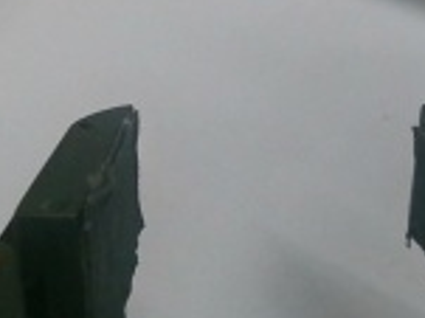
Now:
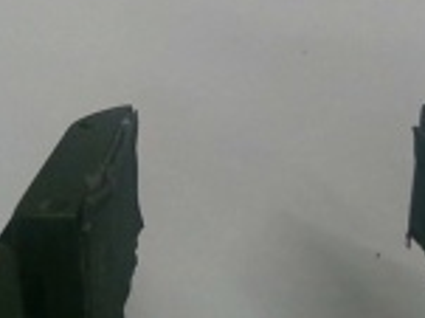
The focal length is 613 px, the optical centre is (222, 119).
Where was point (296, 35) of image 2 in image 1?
[378, 98]
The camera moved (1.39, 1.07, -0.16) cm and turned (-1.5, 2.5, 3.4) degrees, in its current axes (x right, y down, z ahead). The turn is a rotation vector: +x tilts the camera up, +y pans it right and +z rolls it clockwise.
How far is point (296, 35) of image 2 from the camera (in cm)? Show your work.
Same point in image 1: (378, 98)
Lens distortion: small
Corrected for the turn = (378, 98) rotated by (1.5, -2.5, -3.4) degrees = (348, 74)
Parallax in x = 348 - 296 = 52 px
Pixels from centre = 348 - 222 = 126 px
Depth = (focal length * move right - pixels from centre * move ahead) / parallax = (613 * 1.39 - 126 * (-0.16)) / 52 = (852.07 - (-20.16)) / 52 = 872.23 / 52 = 16.8 cm
